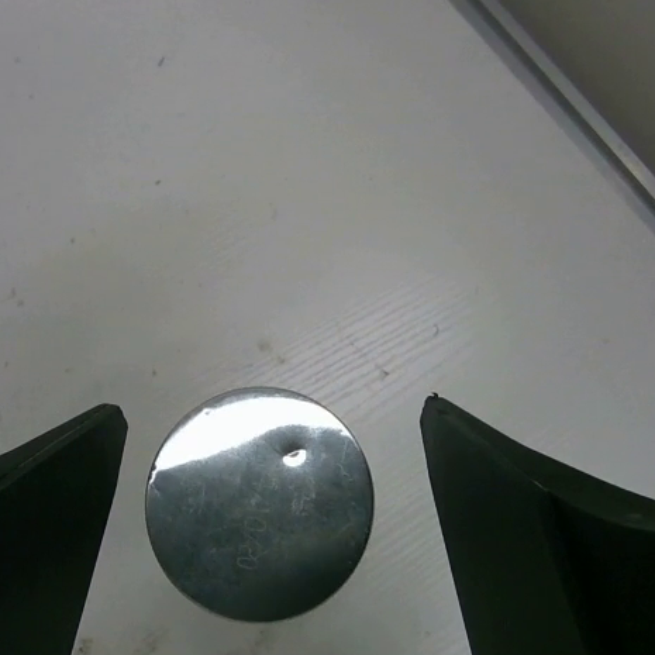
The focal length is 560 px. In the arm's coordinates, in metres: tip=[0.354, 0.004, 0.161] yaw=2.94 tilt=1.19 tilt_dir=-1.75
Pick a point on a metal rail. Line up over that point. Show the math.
Metal rail: pixel (626, 157)
Where the gripper would land: (297, 468)
Error right in the picture ≈ 0.205 m
Error up in the picture ≈ 0.183 m
Picture right, in the arm's axes = (cos(yaw), sin(yaw)) = (cos(2.94), sin(2.94)) = (-0.980, 0.200)
Picture up, in the arm's axes = (-sin(yaw), cos(yaw)) = (-0.200, -0.980)
Move = error right · picture right + error up · picture up = 0.205 · (-0.980, 0.200) + 0.183 · (-0.200, -0.980) = (-0.237, -0.138) m
New position = tip + move = (0.354, 0.004) + (-0.237, -0.138) = (0.117, -0.134) m
Length of the move = √((-0.237)² + (-0.138)²) = 0.274 m
Lined up before the move (within 0.02 m)? 0.274 ≥ 0.02, so no
